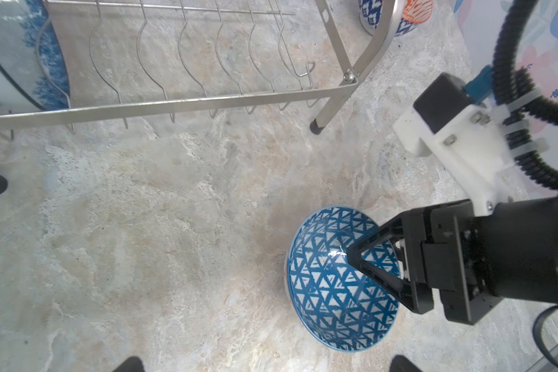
Q1. Lateral avoidance of the silver dish rack at (353, 72): which direction should the gripper move?
A1. left

Q2. If someone slid the blue-white floral bowl at (346, 310) over to the silver dish rack at (353, 72), would it travel up or down in the frame?
A2. up

Q3. Would advancing the gripper 2in along its pointing direction carry the fingertips beyond the point level with the blue-white floral bowl at (346, 310)? Return a boolean.
A3. false

Q4. Is the gripper situated to the left of the blue-white floral bowl at (346, 310)? Return a boolean.
A4. true

